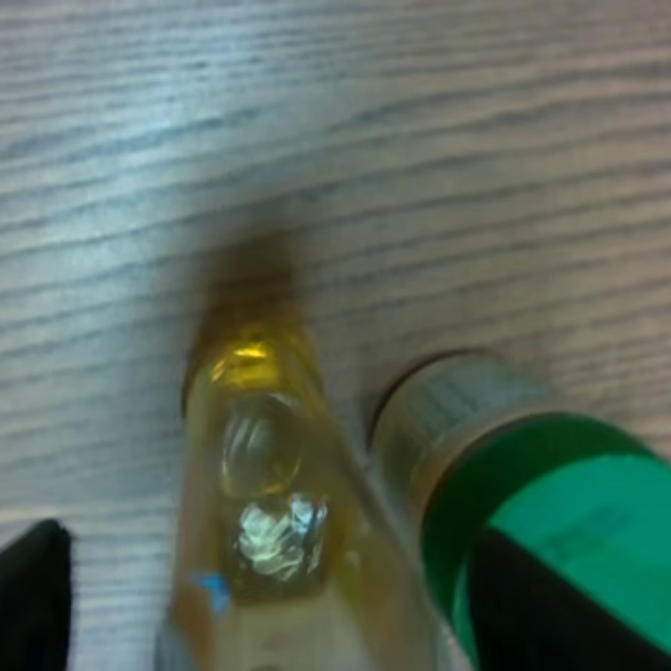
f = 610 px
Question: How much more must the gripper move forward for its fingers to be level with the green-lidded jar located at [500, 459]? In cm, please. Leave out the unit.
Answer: 4.1

